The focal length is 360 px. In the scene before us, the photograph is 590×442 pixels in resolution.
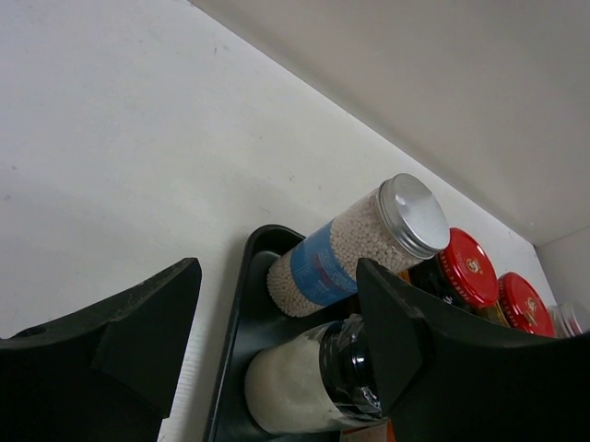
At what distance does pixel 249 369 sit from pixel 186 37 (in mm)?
380

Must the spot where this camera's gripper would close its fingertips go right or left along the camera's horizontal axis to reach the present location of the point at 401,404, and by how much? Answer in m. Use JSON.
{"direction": "right", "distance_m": 0.034}

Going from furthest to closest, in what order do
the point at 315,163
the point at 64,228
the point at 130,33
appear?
the point at 315,163, the point at 130,33, the point at 64,228

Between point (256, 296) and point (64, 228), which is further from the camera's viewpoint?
point (256, 296)

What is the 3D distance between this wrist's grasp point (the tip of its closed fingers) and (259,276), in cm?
17.5

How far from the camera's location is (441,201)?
2.079 feet

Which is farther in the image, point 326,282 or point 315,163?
point 315,163

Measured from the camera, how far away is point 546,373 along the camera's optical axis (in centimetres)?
4.5

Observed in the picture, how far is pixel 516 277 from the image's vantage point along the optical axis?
31.5 centimetres

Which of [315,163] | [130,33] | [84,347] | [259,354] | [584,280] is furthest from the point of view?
[584,280]

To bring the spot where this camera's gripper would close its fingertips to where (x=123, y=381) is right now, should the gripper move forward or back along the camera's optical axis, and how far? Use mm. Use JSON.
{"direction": "back", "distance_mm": 68}

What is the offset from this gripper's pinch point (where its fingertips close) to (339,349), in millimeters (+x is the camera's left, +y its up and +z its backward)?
(-33, -52, -49)

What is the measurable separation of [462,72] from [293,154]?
0.311 m

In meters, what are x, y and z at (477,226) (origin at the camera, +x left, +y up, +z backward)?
(-0.361, 0.000, -0.679)

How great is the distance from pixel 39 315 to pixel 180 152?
0.592 feet

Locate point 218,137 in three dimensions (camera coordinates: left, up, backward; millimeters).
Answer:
(73, 93, -376)

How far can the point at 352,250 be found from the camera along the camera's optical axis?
0.805 feet

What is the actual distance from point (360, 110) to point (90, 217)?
47.2 cm

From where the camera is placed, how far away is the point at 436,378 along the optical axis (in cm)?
7.0

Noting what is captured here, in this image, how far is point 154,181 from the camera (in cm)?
30.4

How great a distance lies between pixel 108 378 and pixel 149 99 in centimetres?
32.5

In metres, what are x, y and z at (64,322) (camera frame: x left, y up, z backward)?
(0.051, -0.022, -0.081)

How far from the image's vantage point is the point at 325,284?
0.271 metres

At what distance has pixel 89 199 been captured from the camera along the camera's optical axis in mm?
264

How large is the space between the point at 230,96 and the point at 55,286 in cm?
28.4

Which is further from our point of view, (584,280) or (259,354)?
(584,280)

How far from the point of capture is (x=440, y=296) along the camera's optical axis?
269mm
